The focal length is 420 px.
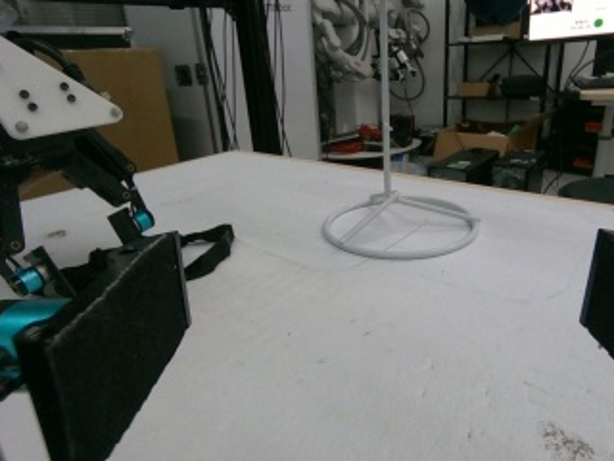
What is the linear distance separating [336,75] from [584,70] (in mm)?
1618

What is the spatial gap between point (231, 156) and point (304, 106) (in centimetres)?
202.0

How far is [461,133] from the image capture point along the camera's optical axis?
2.581 meters

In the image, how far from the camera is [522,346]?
0.690ft

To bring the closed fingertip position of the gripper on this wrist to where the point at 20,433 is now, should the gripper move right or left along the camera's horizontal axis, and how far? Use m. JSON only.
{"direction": "left", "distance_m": 0.147}

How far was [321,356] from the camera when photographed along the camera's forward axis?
0.732 feet

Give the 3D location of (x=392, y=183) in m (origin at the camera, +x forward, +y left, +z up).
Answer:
(0.499, -0.104, 0.057)

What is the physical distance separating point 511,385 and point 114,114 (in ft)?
0.892

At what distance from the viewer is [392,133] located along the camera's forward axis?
10.540ft

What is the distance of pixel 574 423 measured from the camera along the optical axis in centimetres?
16.4

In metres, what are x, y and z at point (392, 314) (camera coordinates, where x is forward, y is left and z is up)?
(0.251, -0.052, -0.051)

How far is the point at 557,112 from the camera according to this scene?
239.3 cm

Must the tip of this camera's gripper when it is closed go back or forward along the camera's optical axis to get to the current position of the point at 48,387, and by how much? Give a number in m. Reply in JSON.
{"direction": "back", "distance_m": 0.056}

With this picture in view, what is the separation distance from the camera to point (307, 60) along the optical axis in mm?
2576

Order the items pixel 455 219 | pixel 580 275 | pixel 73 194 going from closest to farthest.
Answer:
pixel 580 275 → pixel 455 219 → pixel 73 194

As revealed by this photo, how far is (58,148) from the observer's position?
27.6 cm

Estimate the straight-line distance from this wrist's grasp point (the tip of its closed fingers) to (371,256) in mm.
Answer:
216

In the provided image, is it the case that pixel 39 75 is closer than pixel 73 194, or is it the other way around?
pixel 39 75

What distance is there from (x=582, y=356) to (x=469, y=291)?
77mm

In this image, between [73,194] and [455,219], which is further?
[73,194]

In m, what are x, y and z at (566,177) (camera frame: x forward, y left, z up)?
(2.465, -1.618, 0.329)

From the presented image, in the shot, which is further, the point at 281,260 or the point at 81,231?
the point at 81,231

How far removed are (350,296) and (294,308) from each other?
3.7 centimetres

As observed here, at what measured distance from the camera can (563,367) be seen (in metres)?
0.193

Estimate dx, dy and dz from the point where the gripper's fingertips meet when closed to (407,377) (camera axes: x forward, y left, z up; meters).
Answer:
(0.089, -0.032, -0.065)

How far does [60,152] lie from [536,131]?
2.764 metres

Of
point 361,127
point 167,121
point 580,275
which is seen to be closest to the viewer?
point 580,275
